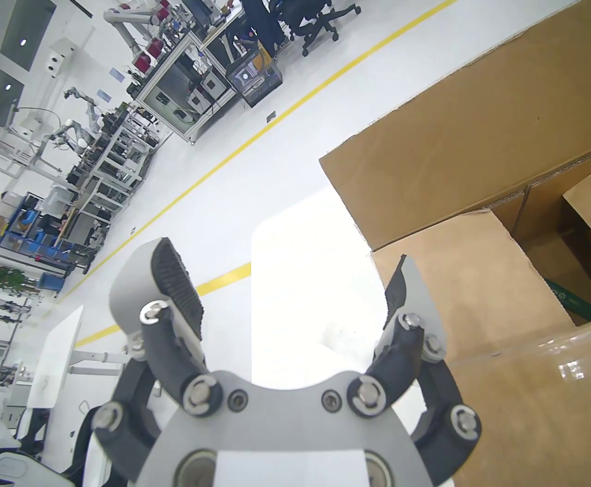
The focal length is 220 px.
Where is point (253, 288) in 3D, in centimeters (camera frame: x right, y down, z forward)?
(-8.9, 10.9, 56.2)

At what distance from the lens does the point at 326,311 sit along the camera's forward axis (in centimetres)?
42.6

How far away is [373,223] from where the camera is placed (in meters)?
0.233

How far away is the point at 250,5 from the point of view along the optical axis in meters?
2.299

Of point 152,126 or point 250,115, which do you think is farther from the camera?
point 152,126

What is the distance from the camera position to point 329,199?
0.533 meters

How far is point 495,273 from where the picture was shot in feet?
0.590

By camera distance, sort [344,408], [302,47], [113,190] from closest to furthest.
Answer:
1. [344,408]
2. [302,47]
3. [113,190]

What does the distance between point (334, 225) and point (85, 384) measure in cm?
334.4

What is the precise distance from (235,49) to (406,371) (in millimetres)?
3216

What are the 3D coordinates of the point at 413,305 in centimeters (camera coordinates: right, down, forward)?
(5.2, 2.4, 9.0)

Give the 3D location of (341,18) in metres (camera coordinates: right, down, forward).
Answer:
(0.565, -2.433, 2.184)

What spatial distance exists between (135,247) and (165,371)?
3.589 metres

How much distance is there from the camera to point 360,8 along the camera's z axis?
1.995m

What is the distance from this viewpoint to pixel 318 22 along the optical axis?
82.36 inches

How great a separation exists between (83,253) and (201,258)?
13.248 ft

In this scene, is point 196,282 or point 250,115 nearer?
point 196,282

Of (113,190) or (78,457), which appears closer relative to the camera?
(78,457)

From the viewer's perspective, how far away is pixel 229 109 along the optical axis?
2.926 metres

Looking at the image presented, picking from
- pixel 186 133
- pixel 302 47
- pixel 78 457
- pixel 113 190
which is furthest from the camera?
pixel 113 190

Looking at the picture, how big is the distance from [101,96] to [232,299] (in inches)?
249.38

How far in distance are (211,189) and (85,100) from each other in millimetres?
4362

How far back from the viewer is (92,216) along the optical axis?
14.051 feet
